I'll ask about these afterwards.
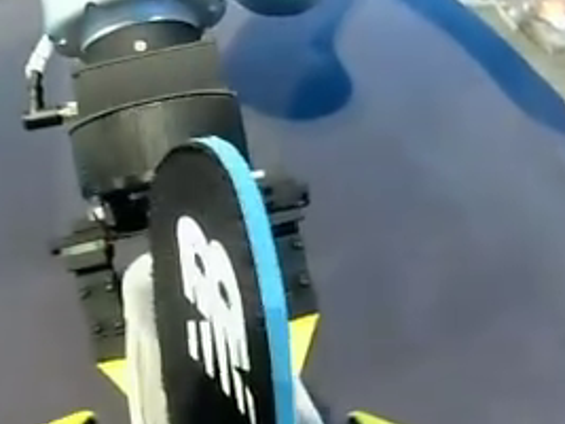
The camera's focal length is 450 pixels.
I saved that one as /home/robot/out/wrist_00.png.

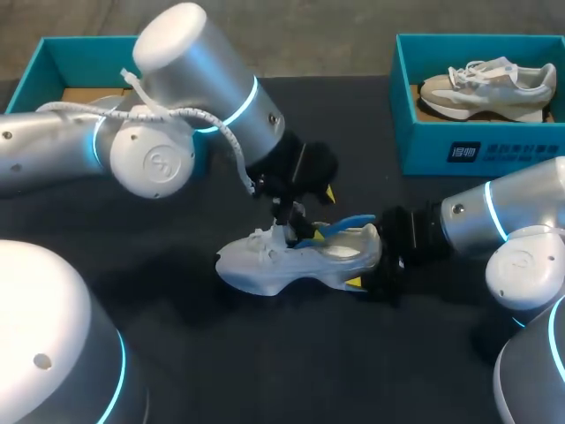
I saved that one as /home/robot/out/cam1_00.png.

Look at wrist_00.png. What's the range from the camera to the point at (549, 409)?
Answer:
Approx. 23.7cm.
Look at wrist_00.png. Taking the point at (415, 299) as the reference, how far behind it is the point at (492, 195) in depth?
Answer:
Approx. 4.6cm.
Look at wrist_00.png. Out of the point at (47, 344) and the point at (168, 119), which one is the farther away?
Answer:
The point at (47, 344).
